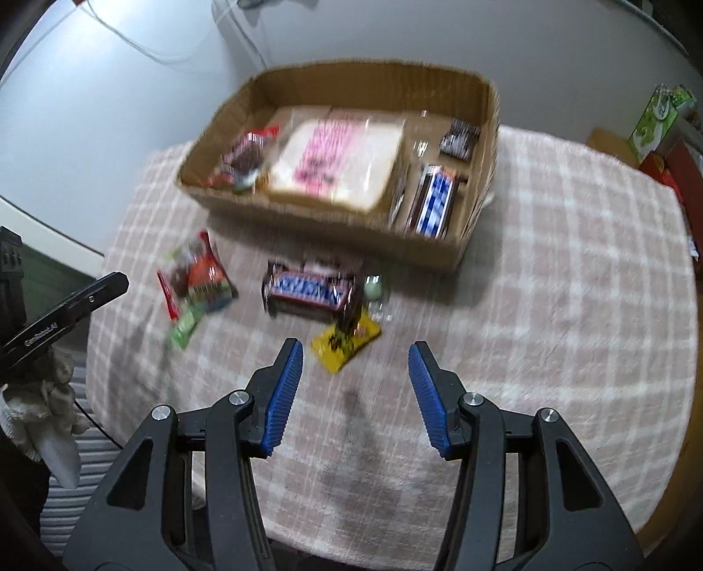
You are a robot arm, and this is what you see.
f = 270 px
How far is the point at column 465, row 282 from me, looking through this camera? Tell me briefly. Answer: 17.9 centimeters.
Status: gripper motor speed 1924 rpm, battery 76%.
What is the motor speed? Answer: The gripper motor speed is 1924 rpm.
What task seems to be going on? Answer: The gripper seems to be moving wrapped snacks between the table and a cardboard box.
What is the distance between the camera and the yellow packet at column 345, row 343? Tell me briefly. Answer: About 17.8 centimeters from the camera.
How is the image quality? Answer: The image is somewhat soft and grainy, but the main objects are still easy to make out.
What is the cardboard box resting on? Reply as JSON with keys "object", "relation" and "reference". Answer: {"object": "cardboard box", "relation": "on", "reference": "table with a checked cloth"}
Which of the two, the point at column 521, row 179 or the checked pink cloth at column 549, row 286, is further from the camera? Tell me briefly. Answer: Looks like the point at column 521, row 179.
